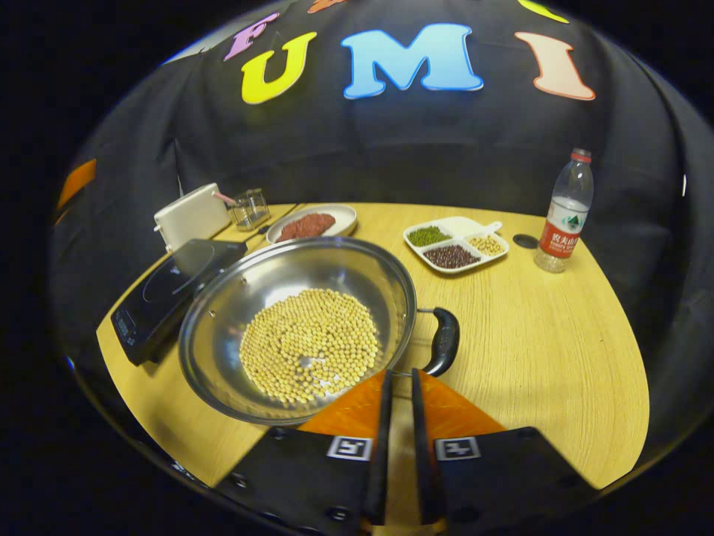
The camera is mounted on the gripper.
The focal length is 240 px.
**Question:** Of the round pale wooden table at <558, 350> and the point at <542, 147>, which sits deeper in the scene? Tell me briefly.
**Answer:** The farther one is the point at <542, 147>.

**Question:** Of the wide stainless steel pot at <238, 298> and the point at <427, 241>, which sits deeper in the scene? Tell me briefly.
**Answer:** The farther one is the point at <427, 241>.

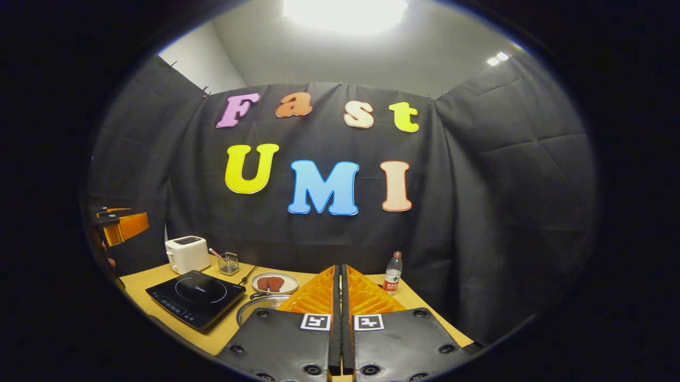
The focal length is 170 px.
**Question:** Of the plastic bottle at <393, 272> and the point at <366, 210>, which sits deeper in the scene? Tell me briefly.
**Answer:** The farther one is the point at <366, 210>.

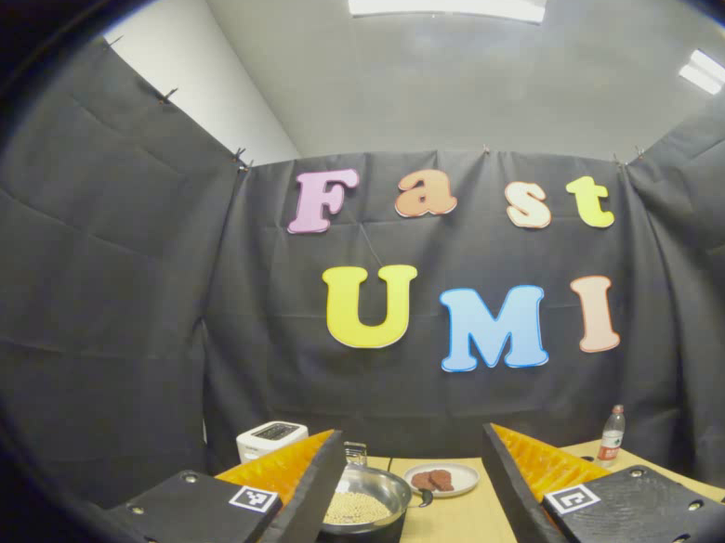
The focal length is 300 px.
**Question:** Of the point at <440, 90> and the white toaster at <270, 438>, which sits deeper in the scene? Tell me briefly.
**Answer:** The farther one is the point at <440, 90>.

